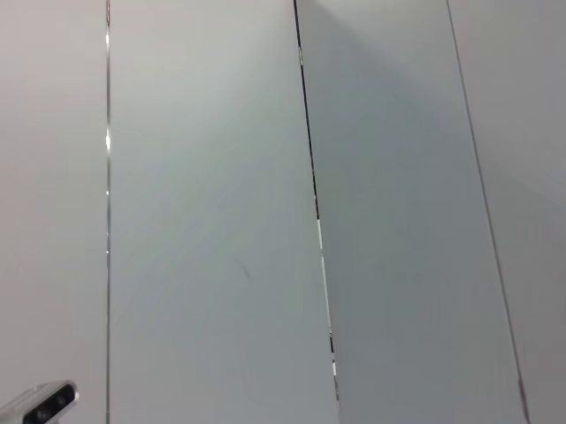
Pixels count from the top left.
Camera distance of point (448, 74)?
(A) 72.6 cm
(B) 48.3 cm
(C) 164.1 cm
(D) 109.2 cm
(A) 72.6 cm
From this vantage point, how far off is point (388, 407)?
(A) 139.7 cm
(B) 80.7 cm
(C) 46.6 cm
(B) 80.7 cm
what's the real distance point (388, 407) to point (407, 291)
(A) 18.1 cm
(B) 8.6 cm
(A) 18.1 cm
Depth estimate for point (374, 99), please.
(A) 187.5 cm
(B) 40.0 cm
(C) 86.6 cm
(C) 86.6 cm
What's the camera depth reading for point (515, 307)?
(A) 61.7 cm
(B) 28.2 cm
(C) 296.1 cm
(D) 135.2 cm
(A) 61.7 cm
